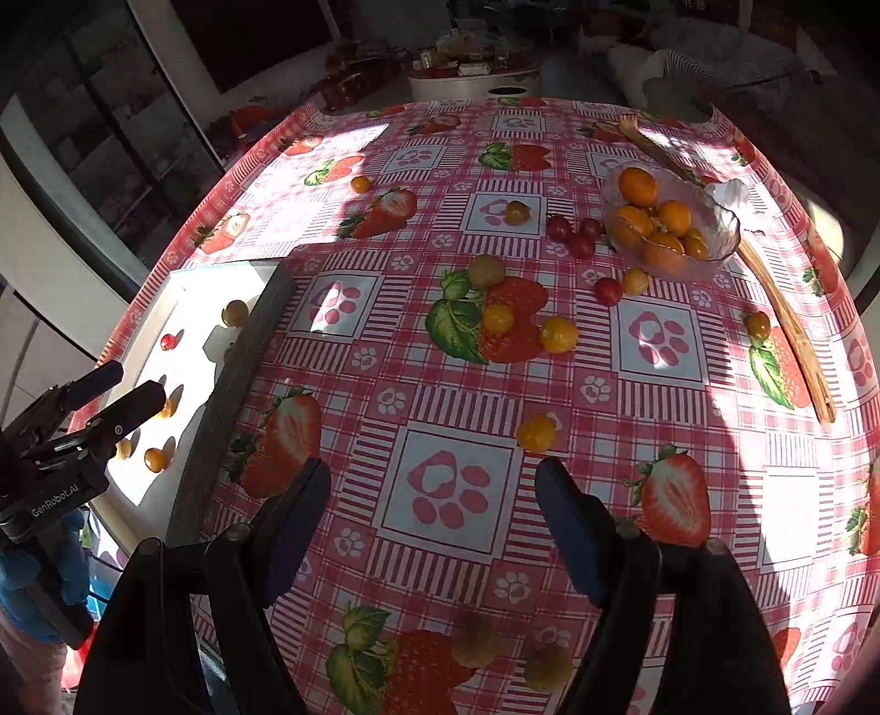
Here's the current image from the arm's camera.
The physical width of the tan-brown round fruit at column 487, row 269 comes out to 0.026 m.
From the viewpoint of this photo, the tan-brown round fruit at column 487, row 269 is 0.227 m away.
